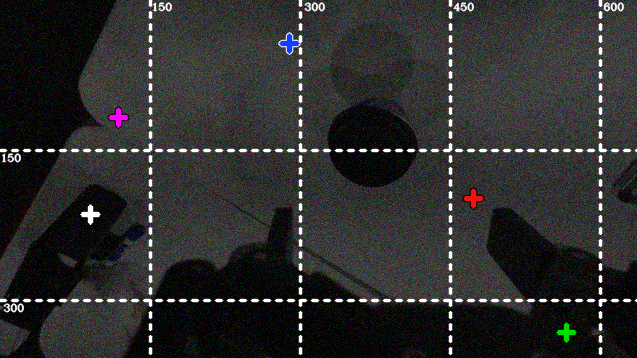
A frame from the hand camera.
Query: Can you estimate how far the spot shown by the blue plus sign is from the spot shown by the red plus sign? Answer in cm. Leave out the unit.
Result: 30.8
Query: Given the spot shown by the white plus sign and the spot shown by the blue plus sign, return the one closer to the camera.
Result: spot shown by the blue plus sign
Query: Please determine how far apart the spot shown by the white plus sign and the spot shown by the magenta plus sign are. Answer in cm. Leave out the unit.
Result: 13.9
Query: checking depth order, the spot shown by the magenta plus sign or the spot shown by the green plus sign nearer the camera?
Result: spot shown by the green plus sign
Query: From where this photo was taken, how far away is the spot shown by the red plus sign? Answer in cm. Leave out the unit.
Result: 48.4
